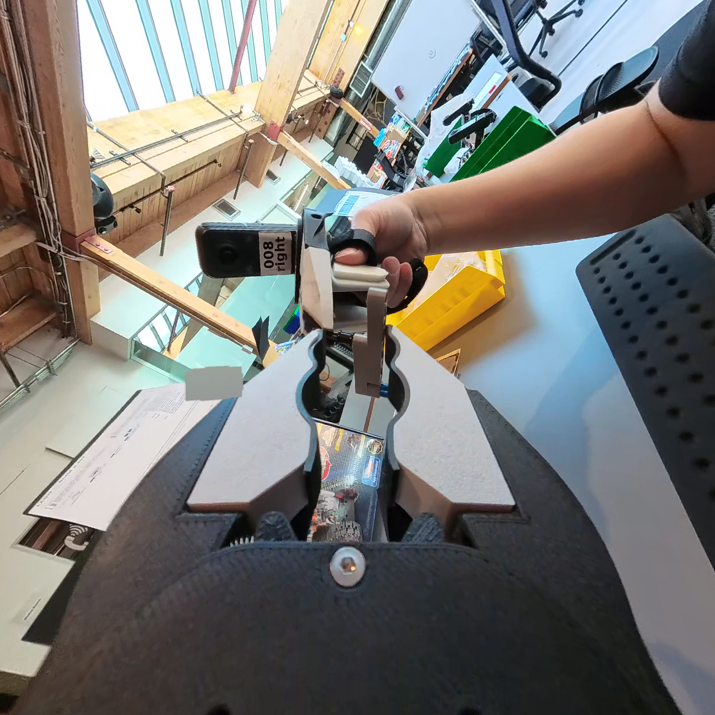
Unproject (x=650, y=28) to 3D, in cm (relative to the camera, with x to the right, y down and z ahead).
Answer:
(200.5, -225.5, 205.6)

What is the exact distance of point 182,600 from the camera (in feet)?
0.152

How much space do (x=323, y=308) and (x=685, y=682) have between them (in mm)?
313

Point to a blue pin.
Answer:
(382,388)

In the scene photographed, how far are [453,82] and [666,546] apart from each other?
425.2 cm

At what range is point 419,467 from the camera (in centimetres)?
7.1

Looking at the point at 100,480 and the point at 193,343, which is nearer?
the point at 100,480

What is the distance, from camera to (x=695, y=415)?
0.227 m

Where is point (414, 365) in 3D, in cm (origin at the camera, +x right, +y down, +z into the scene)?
(2.0, 0.3, 10.5)

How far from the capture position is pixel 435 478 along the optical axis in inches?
2.68

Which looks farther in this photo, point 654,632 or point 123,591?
point 654,632

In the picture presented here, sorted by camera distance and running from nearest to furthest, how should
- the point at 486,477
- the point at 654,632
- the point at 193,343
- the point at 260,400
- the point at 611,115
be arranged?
the point at 486,477 → the point at 260,400 → the point at 654,632 → the point at 611,115 → the point at 193,343

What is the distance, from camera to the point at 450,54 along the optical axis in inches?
112.03

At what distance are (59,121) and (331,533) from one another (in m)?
3.197

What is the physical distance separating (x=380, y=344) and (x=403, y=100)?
406.9 cm

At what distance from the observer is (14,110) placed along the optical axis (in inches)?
79.68

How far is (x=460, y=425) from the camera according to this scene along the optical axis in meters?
0.082

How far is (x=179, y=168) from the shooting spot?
165.89 inches
